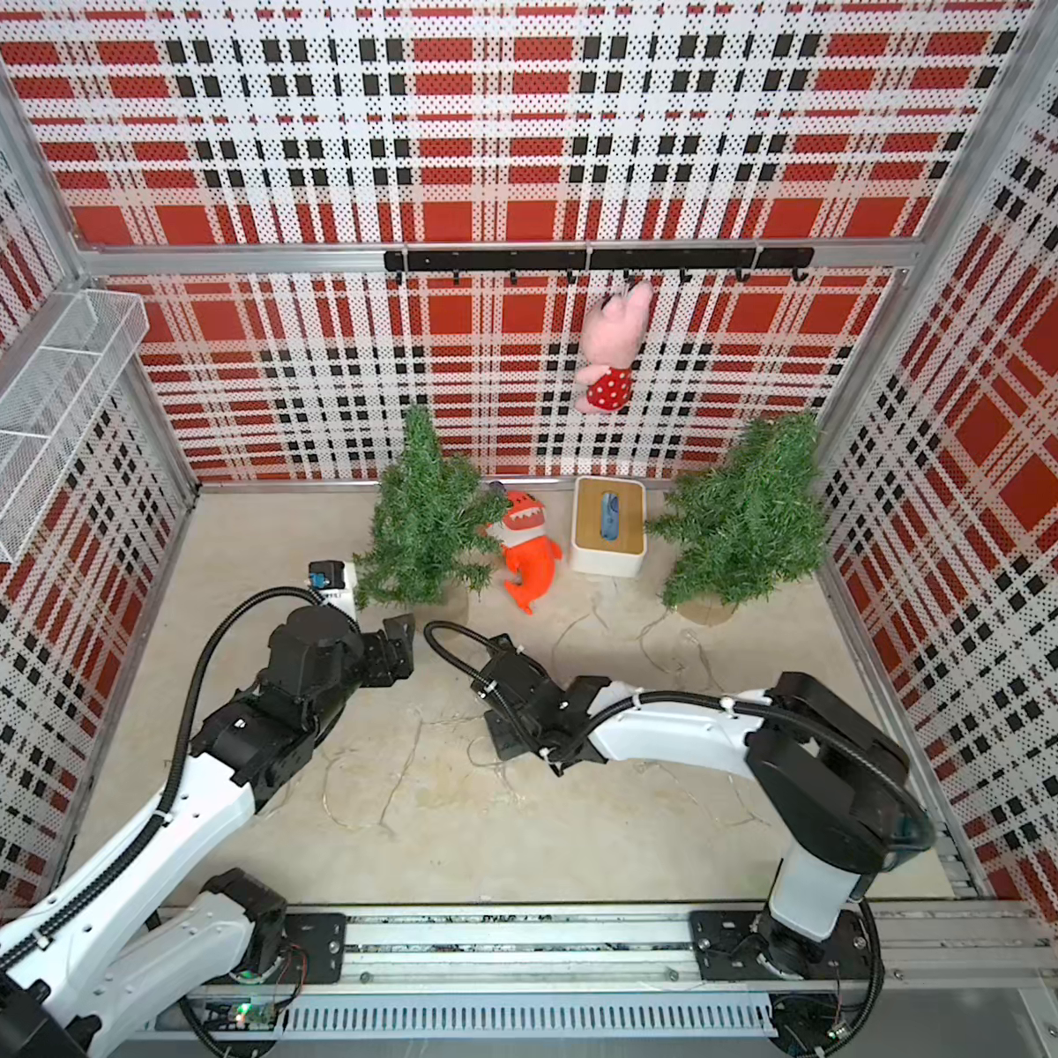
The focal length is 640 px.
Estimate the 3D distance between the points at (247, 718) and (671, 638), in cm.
68.6
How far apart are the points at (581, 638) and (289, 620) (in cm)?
55.6
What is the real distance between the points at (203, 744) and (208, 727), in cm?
2.1
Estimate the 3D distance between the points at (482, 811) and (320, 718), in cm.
34.9
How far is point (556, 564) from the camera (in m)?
1.09
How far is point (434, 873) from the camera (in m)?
0.80
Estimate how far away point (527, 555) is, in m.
1.07
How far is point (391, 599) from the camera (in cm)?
87.9
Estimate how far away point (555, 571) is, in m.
1.09
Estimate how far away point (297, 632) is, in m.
0.57
